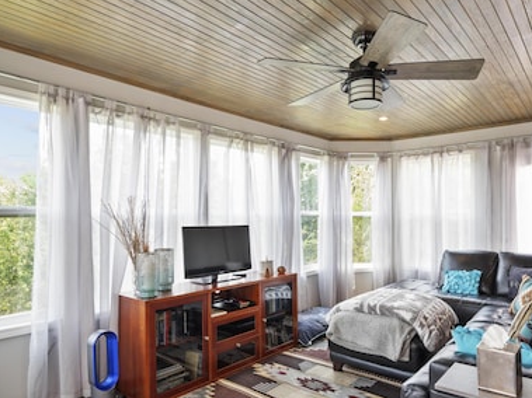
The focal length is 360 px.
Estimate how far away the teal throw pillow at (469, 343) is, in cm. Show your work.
Edges: (467, 326), (467, 357)
Actual size ≈ 16.1 cm
Size in the image = 357 - 326 = 31 px
Depth = focal length * actual size / size in the image = 360 * 16.1 / 31 = 187.0 cm
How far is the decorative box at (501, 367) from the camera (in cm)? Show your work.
Edges: (509, 343), (509, 397)
Actual size ≈ 20.3 cm
Size in the image = 397 - 343 = 54 px
Depth = focal length * actual size / size in the image = 360 * 20.3 / 54 = 135.3 cm
